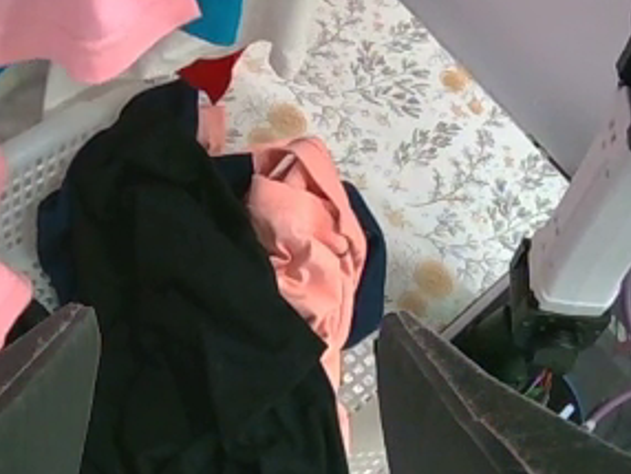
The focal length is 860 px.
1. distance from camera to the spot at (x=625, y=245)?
The depth of the spot at (x=625, y=245) is 22.2 inches.
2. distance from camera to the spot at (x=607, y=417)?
The depth of the spot at (x=607, y=417) is 33.0 inches.
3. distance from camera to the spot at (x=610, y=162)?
The depth of the spot at (x=610, y=162) is 20.6 inches.
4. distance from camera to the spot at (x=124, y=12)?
The depth of the spot at (x=124, y=12) is 15.0 inches.
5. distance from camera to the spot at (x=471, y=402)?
The depth of the spot at (x=471, y=402) is 4.1 inches.
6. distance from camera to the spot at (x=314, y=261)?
The depth of the spot at (x=314, y=261) is 22.1 inches.
